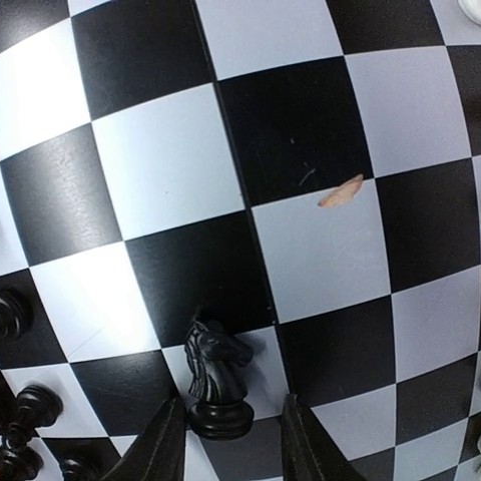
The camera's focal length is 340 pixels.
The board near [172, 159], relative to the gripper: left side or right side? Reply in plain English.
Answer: In the photo, the board near [172, 159] is found to the left of the gripper.
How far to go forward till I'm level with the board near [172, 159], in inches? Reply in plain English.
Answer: Along the gripper's pointing direction, the board near [172, 159] lies ahead of the fingertips by 0.7 inches.
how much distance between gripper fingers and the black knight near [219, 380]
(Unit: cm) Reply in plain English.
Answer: The black knight near [219, 380] is located 1.9 centimeters from the end effector's fingertips.
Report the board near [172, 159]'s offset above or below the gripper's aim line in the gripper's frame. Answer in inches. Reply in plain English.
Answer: The up/down move of the end effector in its own frame that lines it up with the board near [172, 159] is 2.8 inches up.
